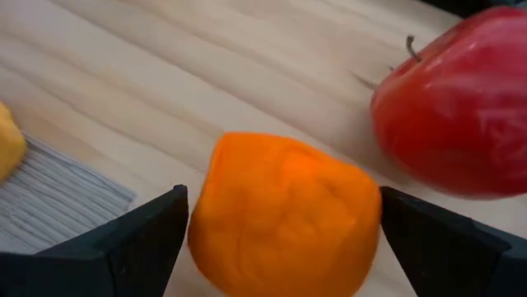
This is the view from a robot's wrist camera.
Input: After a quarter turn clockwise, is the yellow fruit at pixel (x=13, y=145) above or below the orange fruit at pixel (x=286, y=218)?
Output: Above.
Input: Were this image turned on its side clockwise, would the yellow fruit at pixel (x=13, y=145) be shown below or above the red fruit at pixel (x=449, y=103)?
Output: Above.
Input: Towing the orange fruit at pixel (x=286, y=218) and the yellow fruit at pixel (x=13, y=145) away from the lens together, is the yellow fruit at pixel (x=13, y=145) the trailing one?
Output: No.
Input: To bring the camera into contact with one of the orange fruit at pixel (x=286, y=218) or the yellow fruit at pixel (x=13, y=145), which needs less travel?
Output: The orange fruit.
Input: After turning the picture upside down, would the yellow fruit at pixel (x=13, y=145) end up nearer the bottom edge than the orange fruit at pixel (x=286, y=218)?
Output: Yes.
